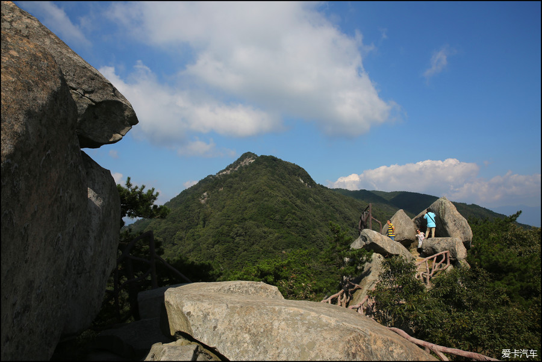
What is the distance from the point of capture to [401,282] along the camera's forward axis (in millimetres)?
6496

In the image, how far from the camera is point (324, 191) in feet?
259

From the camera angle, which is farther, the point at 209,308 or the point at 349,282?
the point at 349,282

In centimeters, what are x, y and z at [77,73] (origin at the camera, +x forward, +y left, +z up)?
(476, 337, 188)

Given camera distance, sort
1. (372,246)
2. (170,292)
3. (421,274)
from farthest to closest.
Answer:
1. (372,246)
2. (421,274)
3. (170,292)

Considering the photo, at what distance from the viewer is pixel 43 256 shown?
3.53 meters

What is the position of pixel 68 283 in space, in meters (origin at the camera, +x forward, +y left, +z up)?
(4.26, 3.16, -1.60)

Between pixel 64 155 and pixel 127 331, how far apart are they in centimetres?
352

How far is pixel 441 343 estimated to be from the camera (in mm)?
5250

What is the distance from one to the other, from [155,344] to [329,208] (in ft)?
204

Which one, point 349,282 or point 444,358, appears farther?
point 349,282

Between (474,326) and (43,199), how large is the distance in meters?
7.46

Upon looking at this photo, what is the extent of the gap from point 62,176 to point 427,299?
7155mm

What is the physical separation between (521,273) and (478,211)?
51.3 m

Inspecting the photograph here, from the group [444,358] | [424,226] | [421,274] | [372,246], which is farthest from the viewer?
[424,226]

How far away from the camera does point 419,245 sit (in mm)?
13234

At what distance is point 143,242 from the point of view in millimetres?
12031

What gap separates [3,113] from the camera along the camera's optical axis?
2.97 meters

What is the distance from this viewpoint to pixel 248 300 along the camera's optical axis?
4.53 meters

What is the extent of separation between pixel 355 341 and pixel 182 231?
173 feet

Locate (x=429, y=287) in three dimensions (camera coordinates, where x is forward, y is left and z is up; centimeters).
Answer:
(834, -484, -326)

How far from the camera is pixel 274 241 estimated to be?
41.1m

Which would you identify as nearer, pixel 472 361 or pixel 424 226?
pixel 472 361
